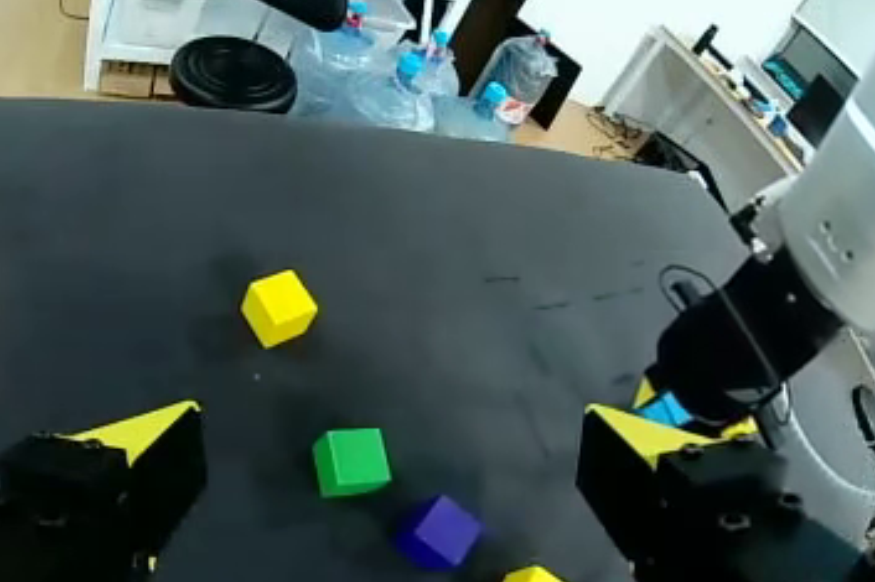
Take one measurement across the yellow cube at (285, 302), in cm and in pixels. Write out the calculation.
Real span ≈ 4.1 cm
Edges: (248, 325), (308, 290)
Span in pixels = √((308 - 248)² + (325 - 290)²) = 69 px
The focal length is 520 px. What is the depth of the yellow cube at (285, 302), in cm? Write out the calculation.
Distance from the camera = focal length · real span / span in pixels = 520 · 4.1 / 69 = 30.9 cm
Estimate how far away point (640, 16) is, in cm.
235.3
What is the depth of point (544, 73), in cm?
203.8
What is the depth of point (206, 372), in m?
0.271
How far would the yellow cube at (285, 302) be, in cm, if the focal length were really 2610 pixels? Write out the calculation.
Distance from the camera = focal length · real span / span in pixels = 2610 · 4.1 / 69 = 155.1 cm
